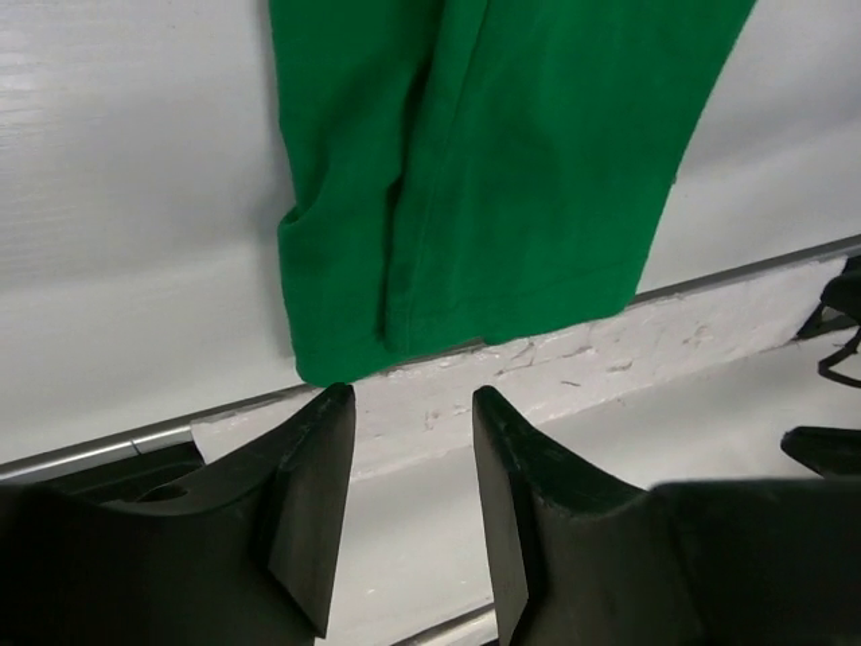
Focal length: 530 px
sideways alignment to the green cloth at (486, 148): Right by 0.023 m.
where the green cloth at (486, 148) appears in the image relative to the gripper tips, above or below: Above.
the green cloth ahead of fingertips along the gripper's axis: 0.070 m.
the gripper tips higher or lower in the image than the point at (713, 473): Higher.
